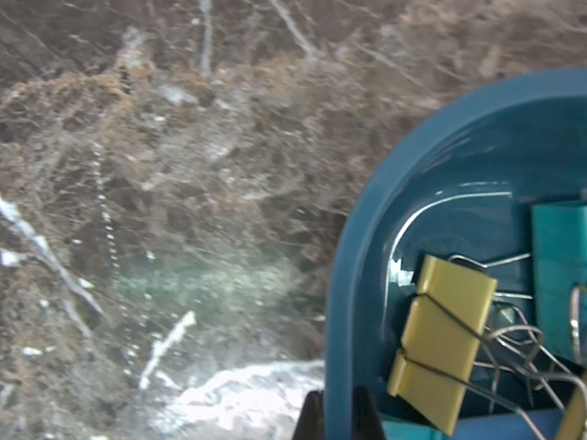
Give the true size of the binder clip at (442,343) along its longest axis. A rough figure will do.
5 cm.
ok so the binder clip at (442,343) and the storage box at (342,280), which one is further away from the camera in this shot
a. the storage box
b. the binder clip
b.
